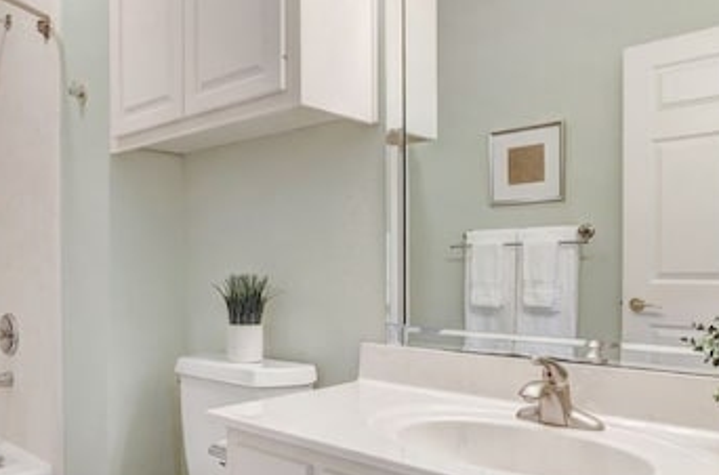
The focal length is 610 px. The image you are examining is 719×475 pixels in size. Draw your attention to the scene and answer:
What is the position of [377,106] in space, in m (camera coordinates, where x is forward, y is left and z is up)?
(1.53, -0.03, 0.32)

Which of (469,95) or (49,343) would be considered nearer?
(469,95)

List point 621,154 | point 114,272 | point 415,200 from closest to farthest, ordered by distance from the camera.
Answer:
point 621,154 → point 415,200 → point 114,272

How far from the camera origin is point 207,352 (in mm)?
1911

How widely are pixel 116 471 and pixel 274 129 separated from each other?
1.17 meters

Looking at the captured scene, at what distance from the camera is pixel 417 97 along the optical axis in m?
1.51

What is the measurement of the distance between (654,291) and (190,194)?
1357 mm

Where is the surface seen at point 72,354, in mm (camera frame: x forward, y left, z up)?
(1882, 968, -394)

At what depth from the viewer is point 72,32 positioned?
194 cm

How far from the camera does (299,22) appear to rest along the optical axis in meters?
1.33

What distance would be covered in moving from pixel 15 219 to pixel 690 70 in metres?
2.15

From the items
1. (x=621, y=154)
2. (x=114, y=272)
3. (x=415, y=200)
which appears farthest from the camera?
(x=114, y=272)

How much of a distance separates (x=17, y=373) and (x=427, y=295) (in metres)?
1.63

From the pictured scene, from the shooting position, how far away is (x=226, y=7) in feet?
4.71

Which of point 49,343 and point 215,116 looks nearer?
point 215,116

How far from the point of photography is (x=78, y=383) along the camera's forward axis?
186cm

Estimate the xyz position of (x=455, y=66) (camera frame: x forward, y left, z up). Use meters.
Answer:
(1.47, -0.20, 0.39)

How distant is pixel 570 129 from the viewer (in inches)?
52.6

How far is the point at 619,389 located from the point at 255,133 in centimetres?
105

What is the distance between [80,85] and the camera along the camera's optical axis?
1895mm

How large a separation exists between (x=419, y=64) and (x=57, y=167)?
1.28 meters

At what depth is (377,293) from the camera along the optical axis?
4.99 ft

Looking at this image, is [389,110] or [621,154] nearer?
[621,154]
